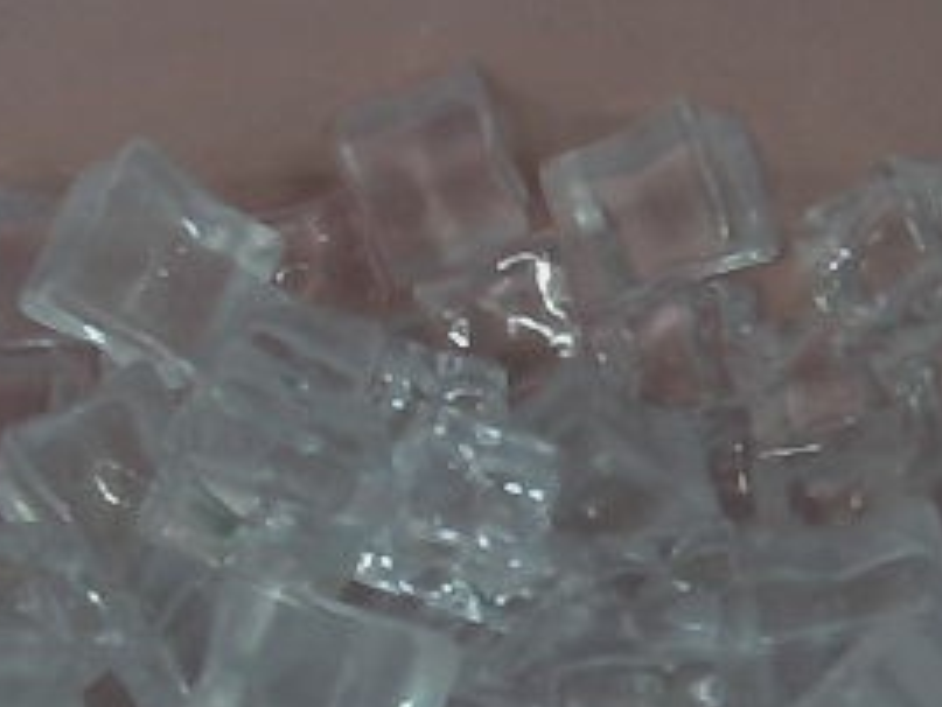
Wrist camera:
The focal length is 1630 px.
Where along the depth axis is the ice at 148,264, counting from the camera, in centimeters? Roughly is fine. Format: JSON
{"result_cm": 21}

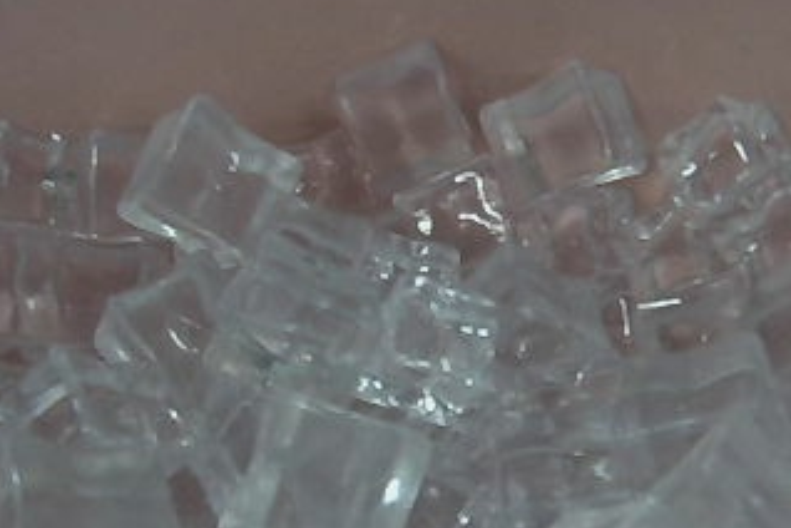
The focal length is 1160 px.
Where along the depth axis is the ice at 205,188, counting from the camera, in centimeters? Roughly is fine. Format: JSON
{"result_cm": 21}

